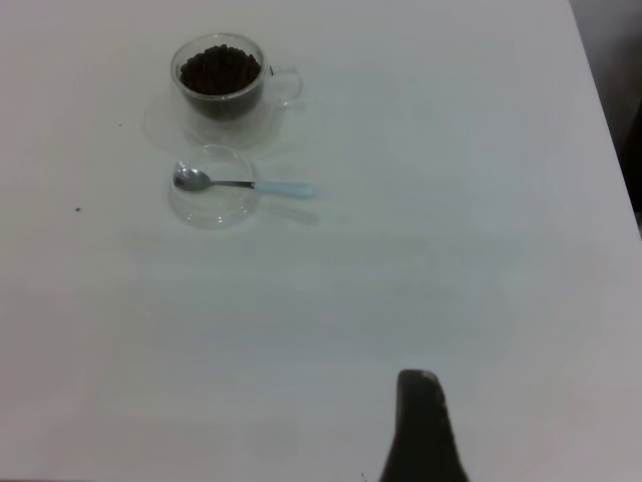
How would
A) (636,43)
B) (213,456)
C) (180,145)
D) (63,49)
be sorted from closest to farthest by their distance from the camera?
(213,456)
(180,145)
(63,49)
(636,43)

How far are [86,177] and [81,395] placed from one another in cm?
21.3

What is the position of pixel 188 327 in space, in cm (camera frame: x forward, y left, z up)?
(50.1, 10.5, -6.7)

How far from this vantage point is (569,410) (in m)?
0.463

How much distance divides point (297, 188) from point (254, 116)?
98mm

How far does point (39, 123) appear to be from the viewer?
0.617 m

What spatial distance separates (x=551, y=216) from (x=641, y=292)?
97 millimetres

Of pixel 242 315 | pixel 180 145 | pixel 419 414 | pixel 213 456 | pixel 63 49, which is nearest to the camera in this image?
pixel 419 414

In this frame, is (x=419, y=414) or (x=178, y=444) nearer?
(x=419, y=414)

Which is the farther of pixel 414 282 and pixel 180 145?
pixel 180 145

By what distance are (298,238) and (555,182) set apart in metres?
0.246

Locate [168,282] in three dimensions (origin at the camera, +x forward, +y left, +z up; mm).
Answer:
(523, 126, -31)

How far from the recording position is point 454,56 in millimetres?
659

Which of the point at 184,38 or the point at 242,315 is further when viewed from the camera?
the point at 184,38

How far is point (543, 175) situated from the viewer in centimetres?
57.6

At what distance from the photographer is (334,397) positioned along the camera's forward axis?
0.470m

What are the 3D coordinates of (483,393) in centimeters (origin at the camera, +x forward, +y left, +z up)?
(47.0, -12.8, -11.2)

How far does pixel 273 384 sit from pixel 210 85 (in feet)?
0.906

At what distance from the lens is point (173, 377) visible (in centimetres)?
48.0

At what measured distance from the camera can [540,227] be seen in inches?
21.52

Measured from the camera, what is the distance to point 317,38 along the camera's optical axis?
2.219 feet

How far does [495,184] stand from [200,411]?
331 mm

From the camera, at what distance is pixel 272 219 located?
0.555m
